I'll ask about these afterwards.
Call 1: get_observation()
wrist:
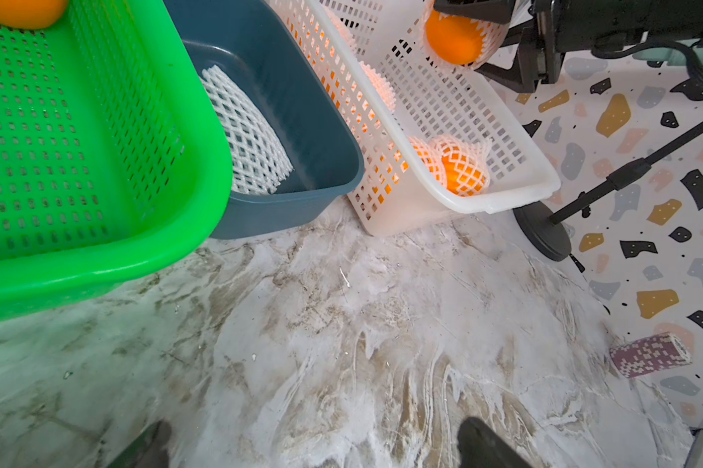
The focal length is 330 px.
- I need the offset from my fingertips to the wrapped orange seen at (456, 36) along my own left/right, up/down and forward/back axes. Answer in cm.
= right 13.4; up 11.2; forward 29.9
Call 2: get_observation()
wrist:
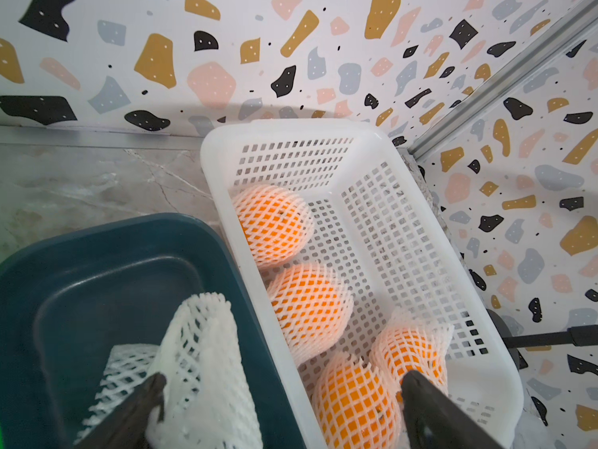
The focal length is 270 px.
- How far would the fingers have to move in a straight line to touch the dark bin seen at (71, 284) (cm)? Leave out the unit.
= 21.3
